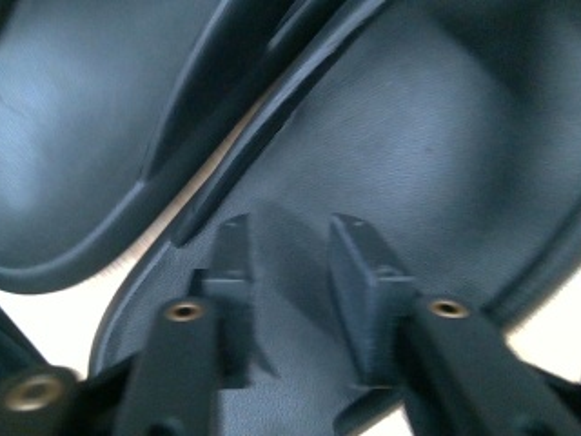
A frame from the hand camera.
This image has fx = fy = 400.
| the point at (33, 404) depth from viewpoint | 0.052 metres |
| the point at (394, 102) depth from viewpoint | 0.145 metres |
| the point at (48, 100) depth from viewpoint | 0.142 metres |
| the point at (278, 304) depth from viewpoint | 0.141 metres |
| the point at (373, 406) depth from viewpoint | 0.120 metres |
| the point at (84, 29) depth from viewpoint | 0.141 metres |
